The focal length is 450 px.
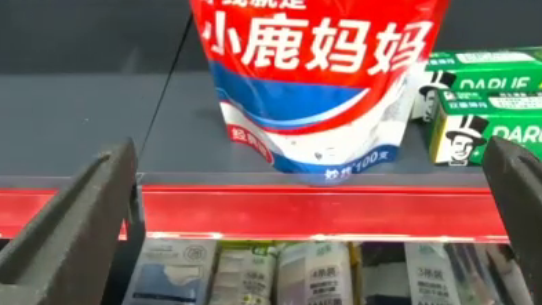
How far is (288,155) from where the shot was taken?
30.3cm

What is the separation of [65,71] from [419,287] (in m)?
0.518

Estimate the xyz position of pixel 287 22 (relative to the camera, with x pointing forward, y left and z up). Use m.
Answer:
(0.255, -0.010, 0.071)

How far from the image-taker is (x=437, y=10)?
241 mm

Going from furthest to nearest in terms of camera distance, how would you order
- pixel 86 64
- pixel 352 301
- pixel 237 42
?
1. pixel 352 301
2. pixel 86 64
3. pixel 237 42

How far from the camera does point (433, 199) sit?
1.027 feet

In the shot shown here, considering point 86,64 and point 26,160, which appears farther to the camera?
point 86,64

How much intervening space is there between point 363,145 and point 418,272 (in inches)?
16.55

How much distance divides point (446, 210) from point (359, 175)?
0.212 feet

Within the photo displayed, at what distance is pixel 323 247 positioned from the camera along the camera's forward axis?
68.8cm

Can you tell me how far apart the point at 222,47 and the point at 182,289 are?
511mm

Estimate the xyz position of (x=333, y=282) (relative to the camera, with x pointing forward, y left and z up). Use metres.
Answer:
(0.649, -0.091, -0.186)

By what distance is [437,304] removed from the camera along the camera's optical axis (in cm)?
61.2

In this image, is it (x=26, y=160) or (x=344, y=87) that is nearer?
(x=344, y=87)

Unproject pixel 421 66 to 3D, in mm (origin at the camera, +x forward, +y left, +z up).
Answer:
(266, -88, 49)

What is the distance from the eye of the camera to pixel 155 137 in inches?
14.26

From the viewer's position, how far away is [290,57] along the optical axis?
262 millimetres

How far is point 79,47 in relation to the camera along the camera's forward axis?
48.4 cm

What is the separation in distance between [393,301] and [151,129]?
419 mm

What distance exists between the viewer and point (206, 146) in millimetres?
349

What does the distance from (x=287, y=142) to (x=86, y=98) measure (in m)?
0.215

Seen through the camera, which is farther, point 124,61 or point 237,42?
point 124,61

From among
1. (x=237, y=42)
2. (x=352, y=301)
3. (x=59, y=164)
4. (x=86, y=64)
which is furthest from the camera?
(x=352, y=301)
